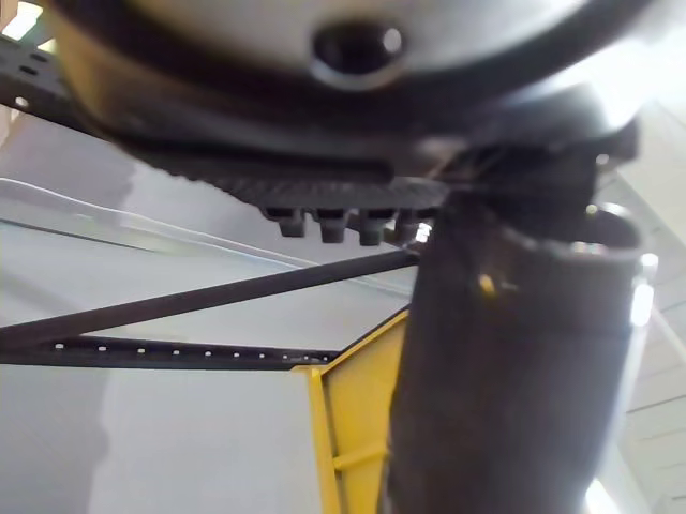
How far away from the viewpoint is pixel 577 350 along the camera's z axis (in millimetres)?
46

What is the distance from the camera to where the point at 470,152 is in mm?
46

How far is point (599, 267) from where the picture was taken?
0.042 m

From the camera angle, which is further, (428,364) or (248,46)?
(428,364)

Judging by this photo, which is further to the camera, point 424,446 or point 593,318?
point 424,446

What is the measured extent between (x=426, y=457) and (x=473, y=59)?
0.231 feet

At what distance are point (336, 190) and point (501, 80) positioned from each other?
0.033 meters

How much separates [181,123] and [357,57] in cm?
2.4

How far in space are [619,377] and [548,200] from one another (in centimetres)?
2.8

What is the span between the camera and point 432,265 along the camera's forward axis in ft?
0.198

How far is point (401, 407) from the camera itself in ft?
0.229

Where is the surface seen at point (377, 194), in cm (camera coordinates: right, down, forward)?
(0.4, -1.6, 6.3)

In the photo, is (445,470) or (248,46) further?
(445,470)

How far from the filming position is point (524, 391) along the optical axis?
5.0 centimetres

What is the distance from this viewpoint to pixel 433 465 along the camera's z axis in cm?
6.7

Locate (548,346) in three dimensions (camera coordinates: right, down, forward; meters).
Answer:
(0.028, 0.010, 0.047)

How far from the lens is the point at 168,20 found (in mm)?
33

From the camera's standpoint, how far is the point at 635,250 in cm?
4.2

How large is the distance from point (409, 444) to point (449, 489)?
11 mm

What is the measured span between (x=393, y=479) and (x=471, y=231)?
2.99 inches

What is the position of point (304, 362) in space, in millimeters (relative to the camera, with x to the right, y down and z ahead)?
(-127, 212, 777)
